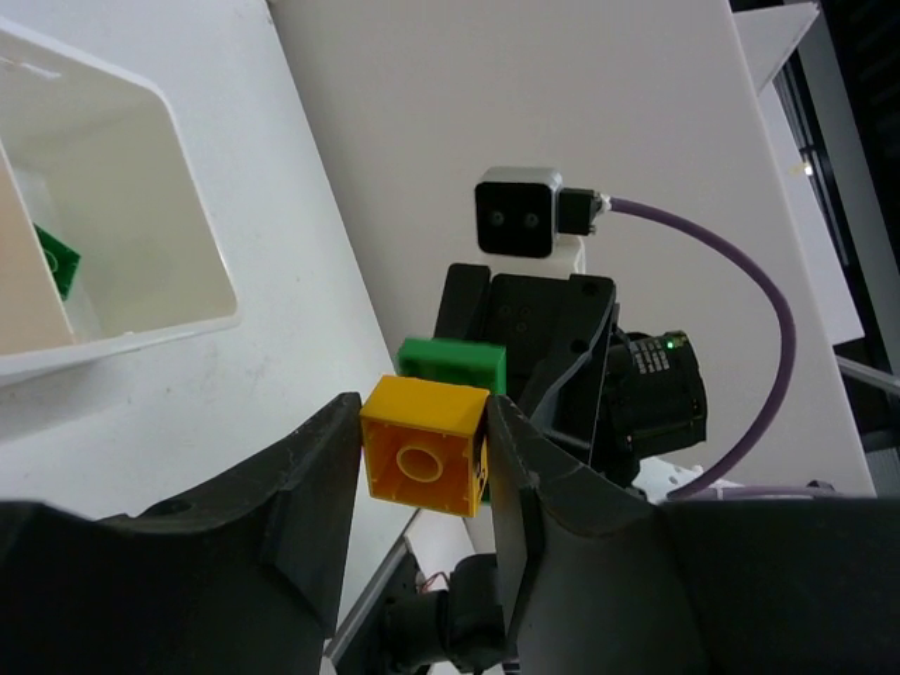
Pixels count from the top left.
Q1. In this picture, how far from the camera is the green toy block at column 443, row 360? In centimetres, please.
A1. The green toy block at column 443, row 360 sits about 17.8cm away.

